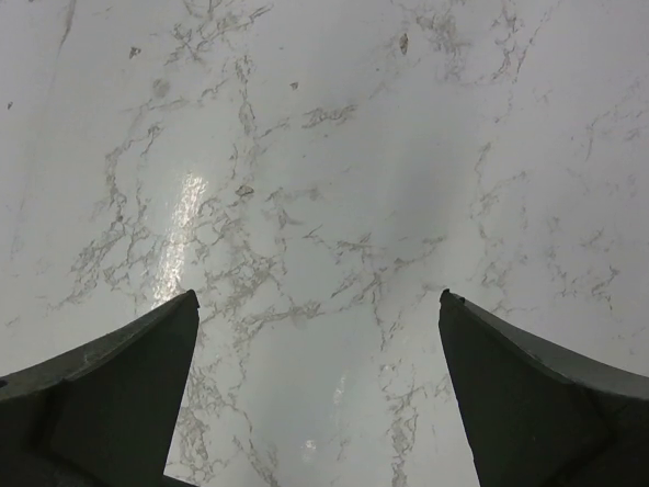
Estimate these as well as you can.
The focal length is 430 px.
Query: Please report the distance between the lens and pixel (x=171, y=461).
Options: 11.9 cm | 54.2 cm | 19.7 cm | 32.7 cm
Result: 32.7 cm
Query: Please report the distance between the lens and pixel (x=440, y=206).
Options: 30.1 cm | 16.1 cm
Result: 30.1 cm
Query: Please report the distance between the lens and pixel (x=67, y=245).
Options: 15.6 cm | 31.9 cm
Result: 31.9 cm
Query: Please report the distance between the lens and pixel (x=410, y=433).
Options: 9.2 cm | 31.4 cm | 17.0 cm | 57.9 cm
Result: 31.4 cm
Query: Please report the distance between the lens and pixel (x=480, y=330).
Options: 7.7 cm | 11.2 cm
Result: 11.2 cm
